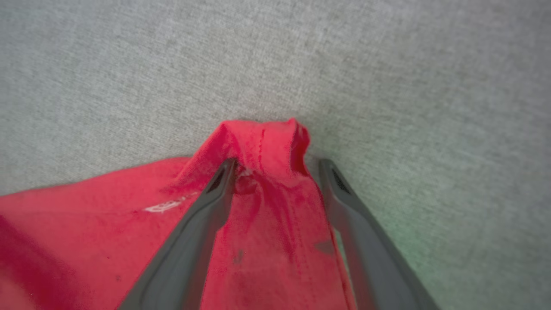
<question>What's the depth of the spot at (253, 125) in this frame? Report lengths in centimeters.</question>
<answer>Close to 8.9 cm.</answer>
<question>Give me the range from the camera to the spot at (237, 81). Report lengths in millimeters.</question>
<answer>95 mm, roughly.</answer>
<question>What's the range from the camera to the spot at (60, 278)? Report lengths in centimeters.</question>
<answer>11.5 cm, roughly.</answer>
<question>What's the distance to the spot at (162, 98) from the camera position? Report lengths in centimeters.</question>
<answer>Roughly 10.0 cm.</answer>
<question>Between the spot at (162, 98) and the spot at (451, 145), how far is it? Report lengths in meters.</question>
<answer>That's roughly 0.130 m.</answer>
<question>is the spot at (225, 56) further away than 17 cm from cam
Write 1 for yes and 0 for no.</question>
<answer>0</answer>
